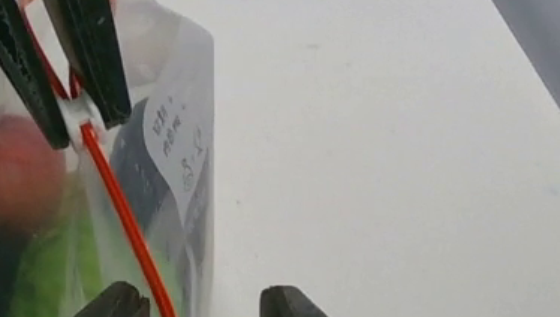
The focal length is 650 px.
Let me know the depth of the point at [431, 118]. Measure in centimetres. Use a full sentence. In this image, the depth of the point at [431, 118] is roughly 61.4 cm.
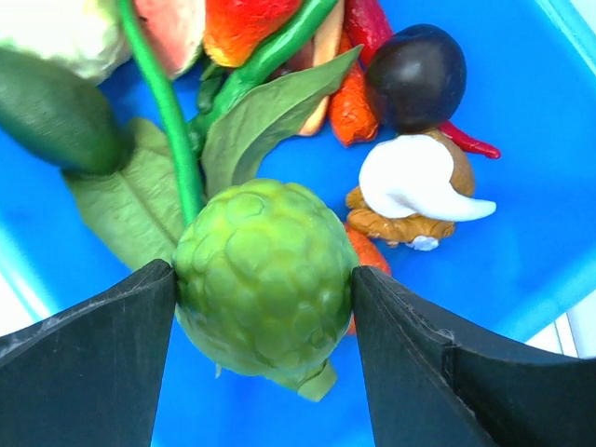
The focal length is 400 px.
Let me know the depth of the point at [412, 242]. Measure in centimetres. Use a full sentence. In this image, the depth of the point at [412, 242] is roughly 29.7 cm.
